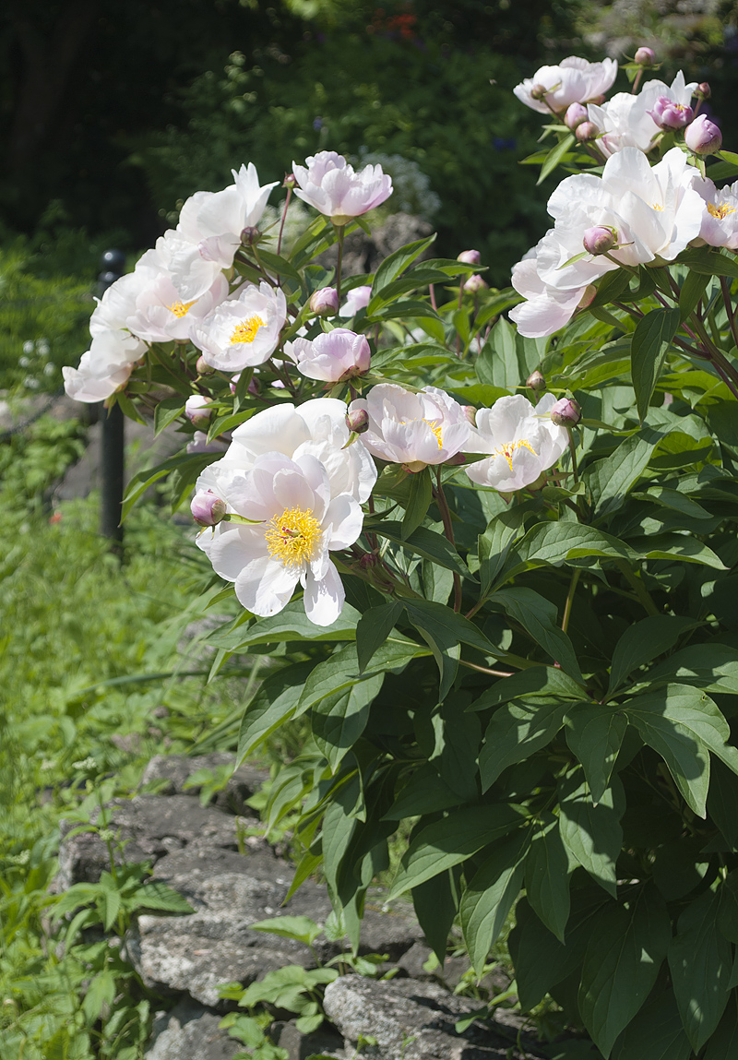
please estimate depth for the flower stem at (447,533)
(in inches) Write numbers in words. Thirty-nine inches
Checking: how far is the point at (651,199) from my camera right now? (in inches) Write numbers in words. Thirty-seven inches
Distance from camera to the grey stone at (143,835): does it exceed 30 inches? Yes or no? Yes
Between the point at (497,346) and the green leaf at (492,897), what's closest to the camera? The green leaf at (492,897)
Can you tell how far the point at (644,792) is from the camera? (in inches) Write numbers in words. Forty-four inches
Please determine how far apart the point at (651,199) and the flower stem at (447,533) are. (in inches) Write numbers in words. Ten inches
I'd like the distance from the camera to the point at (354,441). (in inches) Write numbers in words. Thirty-five inches
